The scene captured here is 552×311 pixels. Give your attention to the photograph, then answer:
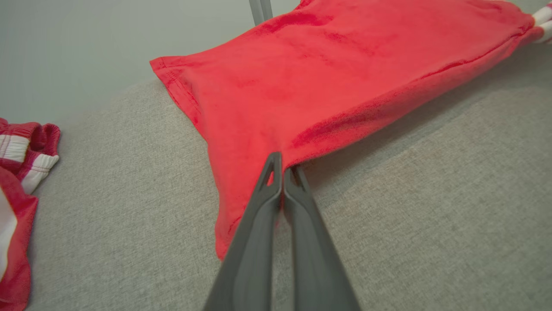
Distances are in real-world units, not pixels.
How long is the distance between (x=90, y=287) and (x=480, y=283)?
0.763ft

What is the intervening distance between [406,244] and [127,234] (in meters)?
0.184

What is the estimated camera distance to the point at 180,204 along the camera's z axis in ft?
0.512

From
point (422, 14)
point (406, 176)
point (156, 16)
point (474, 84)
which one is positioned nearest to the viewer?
point (406, 176)

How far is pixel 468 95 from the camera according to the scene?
0.172 meters

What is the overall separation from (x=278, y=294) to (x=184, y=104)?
0.645 feet

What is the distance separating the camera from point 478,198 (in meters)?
0.127

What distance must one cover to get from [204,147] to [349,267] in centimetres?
14.2

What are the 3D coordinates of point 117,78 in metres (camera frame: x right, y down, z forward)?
(-0.407, -0.180, 0.533)

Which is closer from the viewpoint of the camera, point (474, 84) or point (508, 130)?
point (508, 130)

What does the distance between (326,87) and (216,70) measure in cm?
13.2

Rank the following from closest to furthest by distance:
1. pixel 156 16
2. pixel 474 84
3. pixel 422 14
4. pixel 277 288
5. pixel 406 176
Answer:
pixel 277 288, pixel 406 176, pixel 474 84, pixel 422 14, pixel 156 16

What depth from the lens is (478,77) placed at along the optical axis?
0.182m

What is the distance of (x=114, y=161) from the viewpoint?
197 millimetres

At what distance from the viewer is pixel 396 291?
0.358ft

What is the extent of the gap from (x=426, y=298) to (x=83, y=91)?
2.407ft

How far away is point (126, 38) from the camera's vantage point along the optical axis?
487 mm

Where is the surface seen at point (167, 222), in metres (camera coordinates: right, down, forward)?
(-0.077, 0.053, 0.149)

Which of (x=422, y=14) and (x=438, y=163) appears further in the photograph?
(x=422, y=14)

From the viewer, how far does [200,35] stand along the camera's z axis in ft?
1.817

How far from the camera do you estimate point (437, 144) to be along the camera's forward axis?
0.150 meters

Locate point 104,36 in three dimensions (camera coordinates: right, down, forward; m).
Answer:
(-0.390, -0.256, 0.465)
